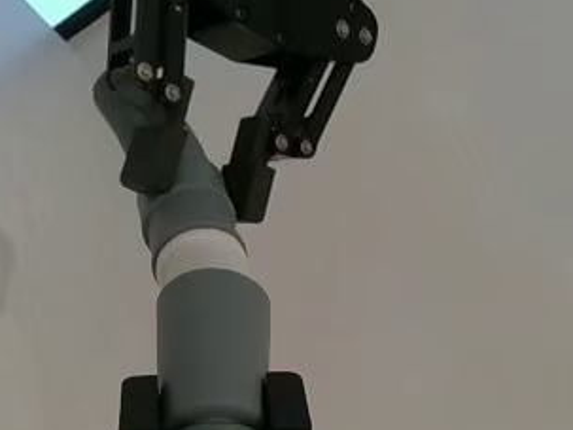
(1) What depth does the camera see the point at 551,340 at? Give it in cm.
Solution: 58.5 cm
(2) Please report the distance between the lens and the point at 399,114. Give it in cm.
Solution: 72.4 cm
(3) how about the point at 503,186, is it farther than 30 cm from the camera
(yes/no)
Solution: yes
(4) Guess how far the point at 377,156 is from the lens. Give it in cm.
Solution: 71.2 cm
